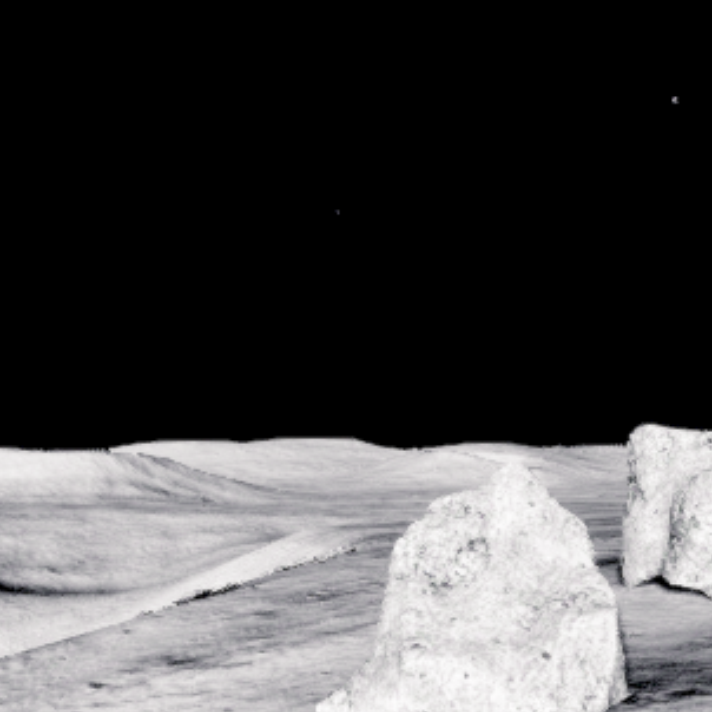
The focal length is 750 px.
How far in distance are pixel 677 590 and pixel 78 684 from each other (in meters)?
26.5

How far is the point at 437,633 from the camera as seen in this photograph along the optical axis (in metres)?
17.5

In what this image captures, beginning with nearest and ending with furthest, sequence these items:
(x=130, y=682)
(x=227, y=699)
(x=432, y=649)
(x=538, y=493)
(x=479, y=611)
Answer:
1. (x=432, y=649)
2. (x=479, y=611)
3. (x=538, y=493)
4. (x=227, y=699)
5. (x=130, y=682)

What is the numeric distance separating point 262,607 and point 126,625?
875 centimetres

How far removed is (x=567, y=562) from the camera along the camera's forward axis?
64.0 ft

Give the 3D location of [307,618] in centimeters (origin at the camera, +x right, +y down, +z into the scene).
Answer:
(-219, 1331, 3802)

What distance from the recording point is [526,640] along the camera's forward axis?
17074 millimetres

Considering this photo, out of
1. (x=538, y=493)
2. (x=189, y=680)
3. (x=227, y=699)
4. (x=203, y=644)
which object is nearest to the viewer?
(x=538, y=493)

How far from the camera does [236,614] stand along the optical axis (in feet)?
140

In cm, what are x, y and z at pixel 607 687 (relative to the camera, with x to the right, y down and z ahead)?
(545, 720, 1576)

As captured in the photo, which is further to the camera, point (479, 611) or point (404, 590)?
point (404, 590)

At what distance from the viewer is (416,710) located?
16836 millimetres

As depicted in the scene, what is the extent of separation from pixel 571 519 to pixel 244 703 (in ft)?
45.4

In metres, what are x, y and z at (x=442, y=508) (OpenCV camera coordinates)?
(2.57, 4.50, 21.52)

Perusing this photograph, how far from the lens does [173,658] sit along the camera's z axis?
119 feet

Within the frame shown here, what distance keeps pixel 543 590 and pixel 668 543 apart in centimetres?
1032

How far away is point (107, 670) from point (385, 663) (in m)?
23.5

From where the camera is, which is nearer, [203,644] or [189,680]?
[189,680]

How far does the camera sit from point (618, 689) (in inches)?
644

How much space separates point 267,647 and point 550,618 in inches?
781

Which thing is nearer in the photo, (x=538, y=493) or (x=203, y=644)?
(x=538, y=493)

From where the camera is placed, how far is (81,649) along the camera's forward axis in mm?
41777

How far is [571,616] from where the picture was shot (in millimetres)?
17229
